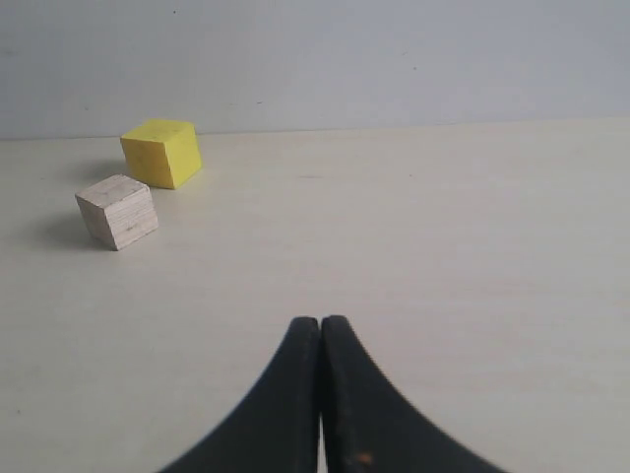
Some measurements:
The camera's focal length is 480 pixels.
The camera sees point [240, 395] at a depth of 326 millimetres.
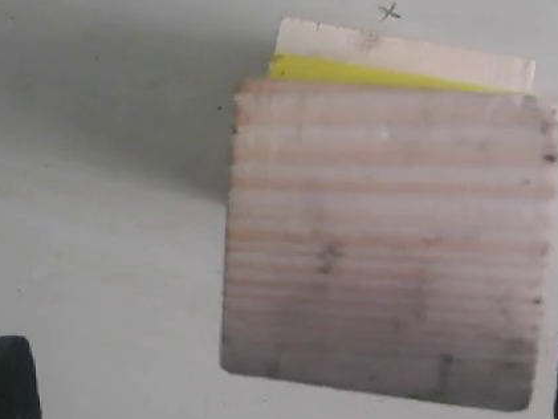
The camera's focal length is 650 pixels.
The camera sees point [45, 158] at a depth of 311 millimetres.
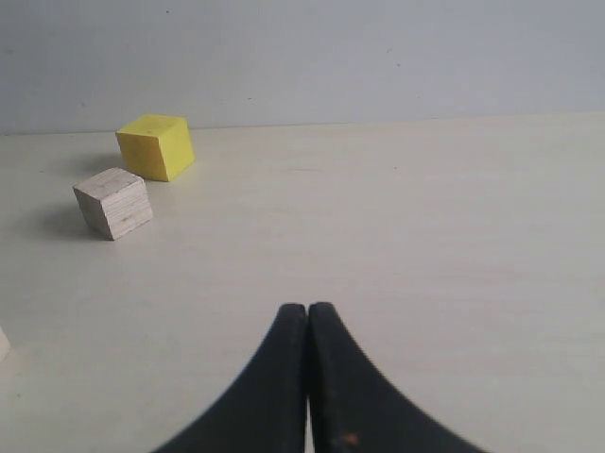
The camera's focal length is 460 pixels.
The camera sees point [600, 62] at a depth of 617 millimetres.
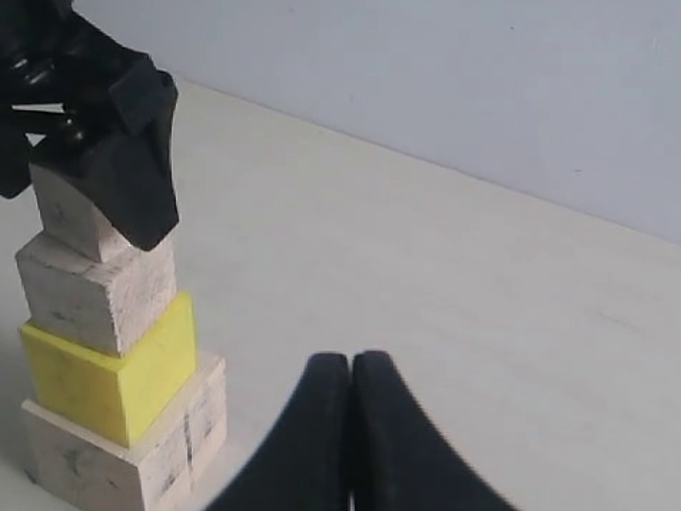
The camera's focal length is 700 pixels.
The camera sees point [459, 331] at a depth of 565 millimetres.
